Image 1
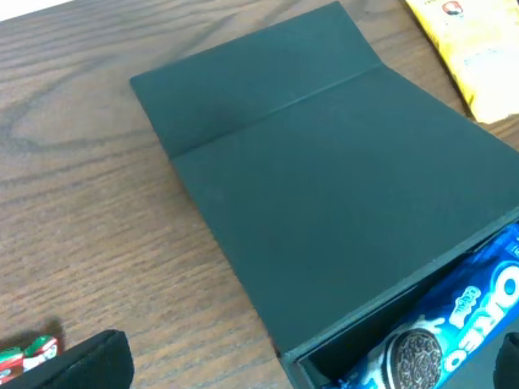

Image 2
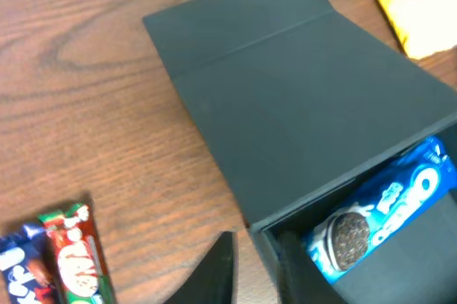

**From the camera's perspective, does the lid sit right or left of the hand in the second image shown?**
Right

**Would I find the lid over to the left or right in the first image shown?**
Right

